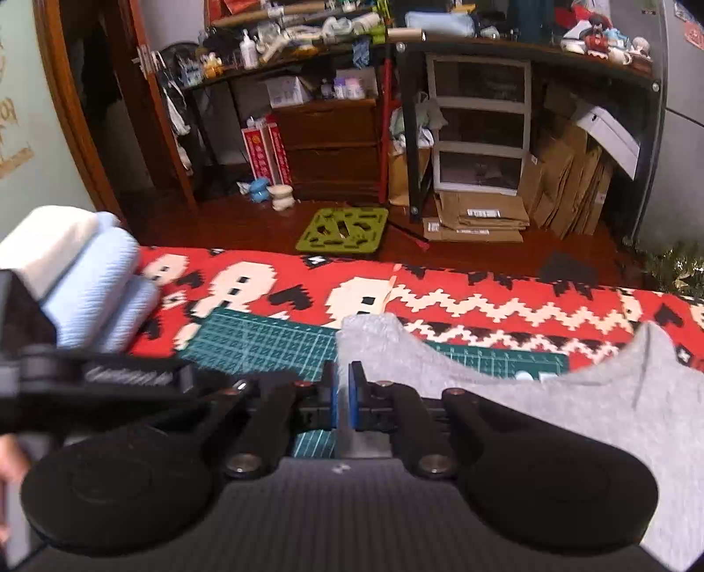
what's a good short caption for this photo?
gripper over laundry on a table
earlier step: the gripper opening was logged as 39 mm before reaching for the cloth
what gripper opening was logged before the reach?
the gripper opening was logged as 39 mm.
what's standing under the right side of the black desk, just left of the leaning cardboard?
a white-framed plastic drawer unit
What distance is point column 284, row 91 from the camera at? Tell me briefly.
Close to 1289 mm.
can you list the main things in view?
grey garment, folded towels, cutting mat, red patterned cloth, drawers, cardboard, black gripper
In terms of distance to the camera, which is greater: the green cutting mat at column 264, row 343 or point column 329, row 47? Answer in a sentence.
That's point column 329, row 47.
